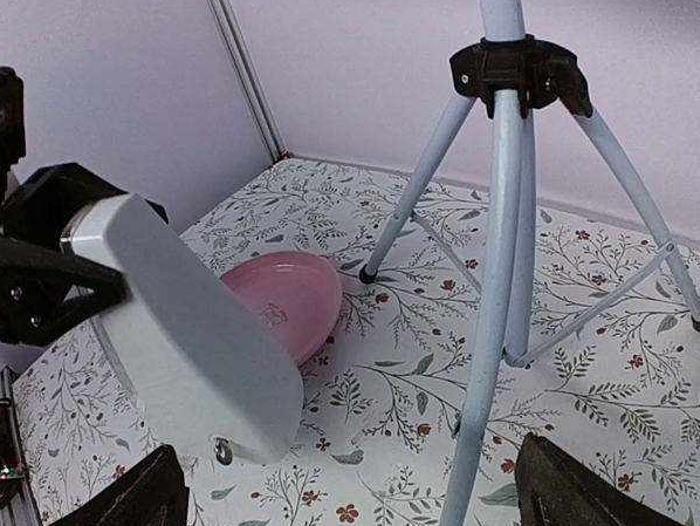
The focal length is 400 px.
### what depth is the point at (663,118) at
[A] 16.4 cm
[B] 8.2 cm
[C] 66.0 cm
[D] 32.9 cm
[D] 32.9 cm

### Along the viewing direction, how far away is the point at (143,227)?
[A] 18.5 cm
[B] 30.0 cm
[A] 18.5 cm

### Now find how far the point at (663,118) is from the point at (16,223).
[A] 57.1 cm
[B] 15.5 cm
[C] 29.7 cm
[A] 57.1 cm

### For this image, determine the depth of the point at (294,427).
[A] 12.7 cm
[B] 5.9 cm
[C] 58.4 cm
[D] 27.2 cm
[D] 27.2 cm

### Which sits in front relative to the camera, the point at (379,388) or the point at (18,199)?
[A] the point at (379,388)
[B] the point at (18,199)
[B] the point at (18,199)

